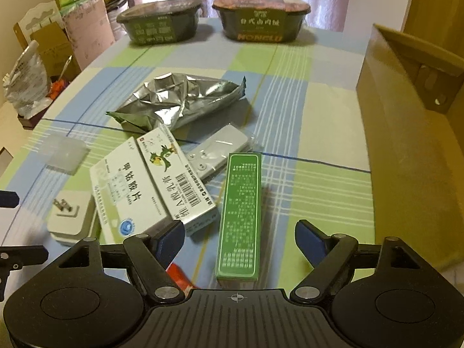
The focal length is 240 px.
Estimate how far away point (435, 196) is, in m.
0.117
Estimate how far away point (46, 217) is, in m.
0.232
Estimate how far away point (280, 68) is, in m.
0.396
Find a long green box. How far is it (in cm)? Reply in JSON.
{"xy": [241, 217], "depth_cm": 17.9}
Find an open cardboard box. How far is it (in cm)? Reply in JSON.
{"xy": [420, 150], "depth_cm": 14.5}
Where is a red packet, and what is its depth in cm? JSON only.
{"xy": [178, 274], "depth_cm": 19.0}
